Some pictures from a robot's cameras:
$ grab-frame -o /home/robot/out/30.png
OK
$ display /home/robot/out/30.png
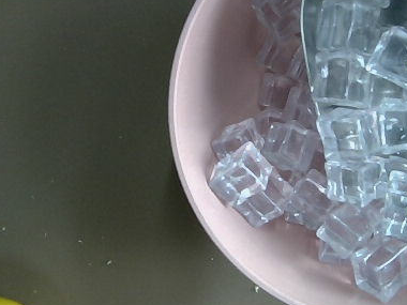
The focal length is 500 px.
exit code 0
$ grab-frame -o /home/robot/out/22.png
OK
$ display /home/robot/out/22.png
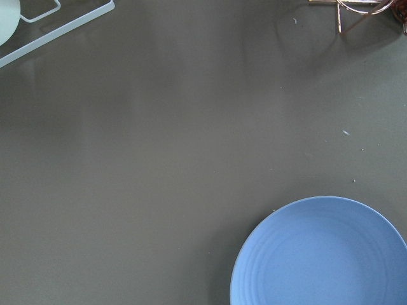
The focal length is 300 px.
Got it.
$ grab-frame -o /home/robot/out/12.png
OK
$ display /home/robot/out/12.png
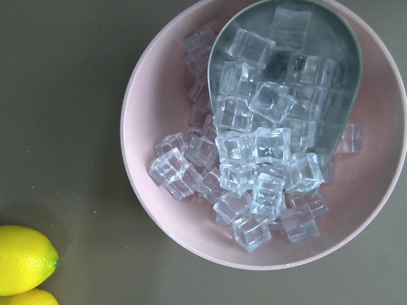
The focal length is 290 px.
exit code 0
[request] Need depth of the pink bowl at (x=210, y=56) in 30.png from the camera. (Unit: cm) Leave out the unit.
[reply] 25.3
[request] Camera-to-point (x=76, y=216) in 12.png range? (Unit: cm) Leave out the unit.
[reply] 33.1
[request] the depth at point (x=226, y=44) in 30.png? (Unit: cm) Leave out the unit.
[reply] 26.6
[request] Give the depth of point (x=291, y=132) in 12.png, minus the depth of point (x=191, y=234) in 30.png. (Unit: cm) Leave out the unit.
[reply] -12.2
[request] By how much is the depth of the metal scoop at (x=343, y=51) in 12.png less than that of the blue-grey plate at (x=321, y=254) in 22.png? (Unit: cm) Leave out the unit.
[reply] 18.0
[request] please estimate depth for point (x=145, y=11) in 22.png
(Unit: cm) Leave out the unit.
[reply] 36.5
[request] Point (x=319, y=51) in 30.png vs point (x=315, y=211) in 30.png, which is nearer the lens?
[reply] point (x=319, y=51) in 30.png
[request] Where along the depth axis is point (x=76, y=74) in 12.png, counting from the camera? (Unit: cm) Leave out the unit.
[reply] 30.8
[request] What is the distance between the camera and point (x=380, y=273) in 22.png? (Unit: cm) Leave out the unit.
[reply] 36.8
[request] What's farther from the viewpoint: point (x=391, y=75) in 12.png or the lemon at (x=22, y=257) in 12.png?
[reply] lemon at (x=22, y=257) in 12.png
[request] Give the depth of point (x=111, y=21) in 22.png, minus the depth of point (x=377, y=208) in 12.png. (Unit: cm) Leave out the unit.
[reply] 14.7
